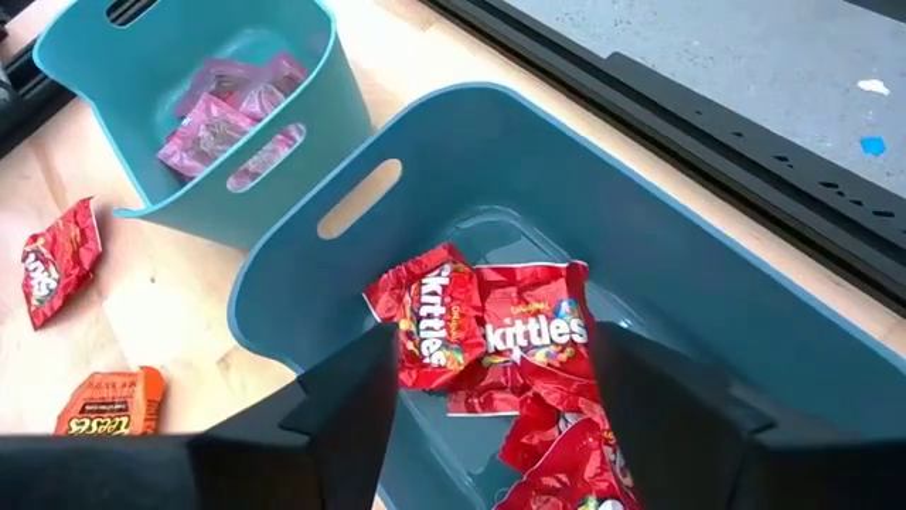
### Fingers closer to the red candy packet at (422, 296) or the small red packet at (61, 252)?
The red candy packet

